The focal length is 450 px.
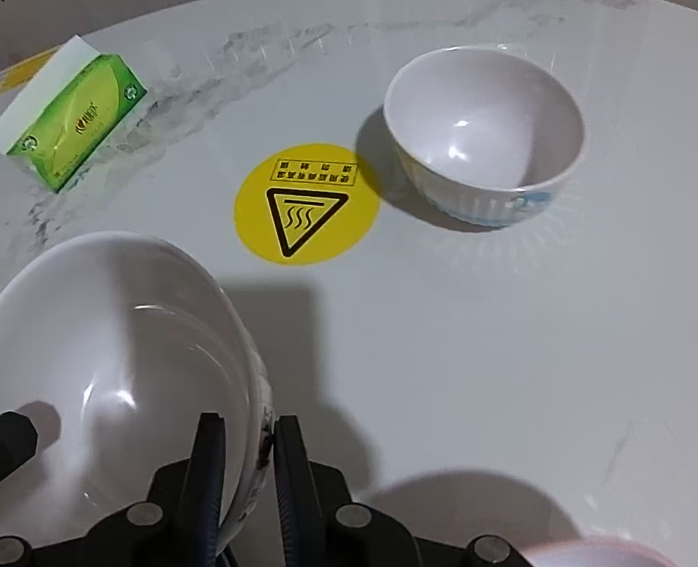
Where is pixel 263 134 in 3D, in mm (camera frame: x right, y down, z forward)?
(-61, -113, 326)

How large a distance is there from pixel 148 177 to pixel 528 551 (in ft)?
1.188

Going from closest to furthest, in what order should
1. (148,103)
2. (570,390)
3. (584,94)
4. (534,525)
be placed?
(534,525) < (570,390) < (584,94) < (148,103)

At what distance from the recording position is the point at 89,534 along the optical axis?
0.059m

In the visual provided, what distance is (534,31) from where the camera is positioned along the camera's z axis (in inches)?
13.49

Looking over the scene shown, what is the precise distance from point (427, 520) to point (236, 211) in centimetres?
22.3

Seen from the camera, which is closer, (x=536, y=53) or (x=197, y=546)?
(x=197, y=546)

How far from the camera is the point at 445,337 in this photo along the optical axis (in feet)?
0.782

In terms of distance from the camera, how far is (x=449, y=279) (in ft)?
0.828

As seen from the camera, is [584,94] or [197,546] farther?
[584,94]

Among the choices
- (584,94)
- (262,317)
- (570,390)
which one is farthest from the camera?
(584,94)

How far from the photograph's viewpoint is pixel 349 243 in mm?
272

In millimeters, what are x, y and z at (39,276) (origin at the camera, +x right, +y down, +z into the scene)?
(-103, -4, 127)

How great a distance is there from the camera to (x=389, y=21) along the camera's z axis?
1.221ft

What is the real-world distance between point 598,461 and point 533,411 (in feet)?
0.156

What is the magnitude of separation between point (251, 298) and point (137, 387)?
0.377 feet

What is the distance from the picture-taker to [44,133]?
0.311m

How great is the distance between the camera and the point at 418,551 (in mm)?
67

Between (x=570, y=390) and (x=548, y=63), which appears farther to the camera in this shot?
(x=548, y=63)

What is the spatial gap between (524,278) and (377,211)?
0.321ft

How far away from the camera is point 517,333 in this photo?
233mm

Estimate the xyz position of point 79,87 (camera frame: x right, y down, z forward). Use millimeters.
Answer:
(-226, -179, 320)

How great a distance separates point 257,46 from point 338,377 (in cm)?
32.2
